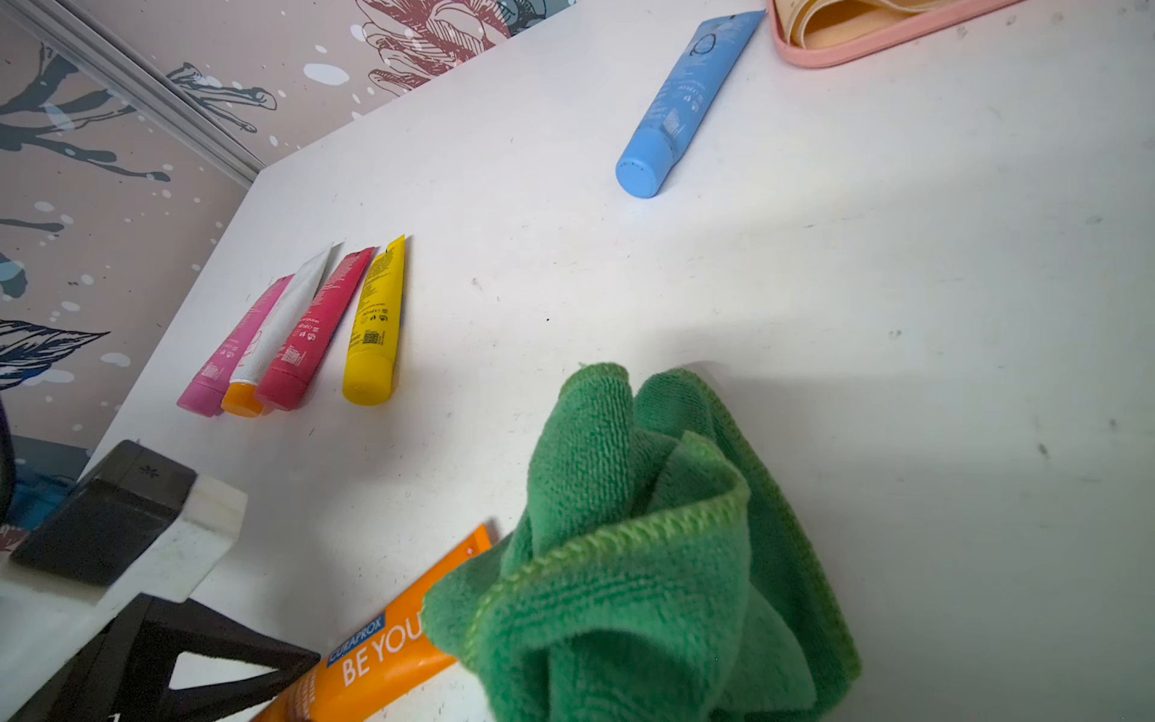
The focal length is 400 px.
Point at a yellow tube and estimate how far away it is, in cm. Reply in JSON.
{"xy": [367, 389], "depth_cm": 24.6}
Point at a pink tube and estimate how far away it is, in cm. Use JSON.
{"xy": [202, 397], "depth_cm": 36.3}
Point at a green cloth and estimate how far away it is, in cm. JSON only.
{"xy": [651, 603], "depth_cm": 5.8}
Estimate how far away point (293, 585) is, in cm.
24.0
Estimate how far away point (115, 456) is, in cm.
15.6
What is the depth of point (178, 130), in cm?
59.3
